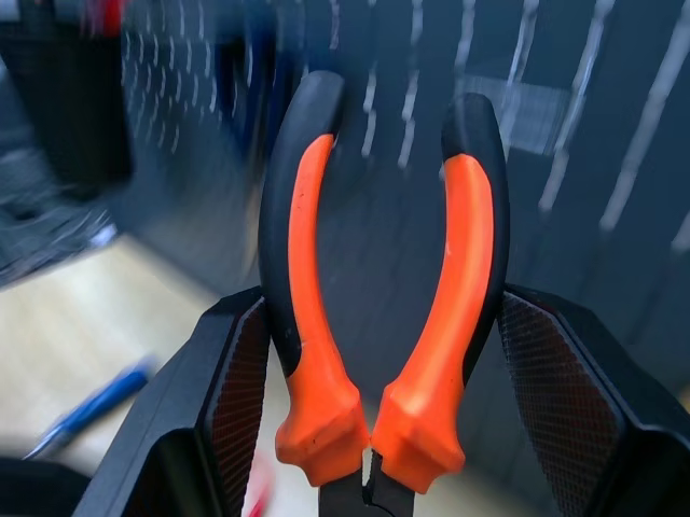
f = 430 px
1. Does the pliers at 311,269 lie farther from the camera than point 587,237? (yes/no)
No.
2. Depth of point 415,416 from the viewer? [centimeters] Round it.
Roughly 8cm.
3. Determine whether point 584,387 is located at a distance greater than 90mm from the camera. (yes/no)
No.
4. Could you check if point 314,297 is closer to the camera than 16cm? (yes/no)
Yes.
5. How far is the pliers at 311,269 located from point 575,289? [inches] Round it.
Roughly 5in.
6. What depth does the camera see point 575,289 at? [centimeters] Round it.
Roughly 17cm.
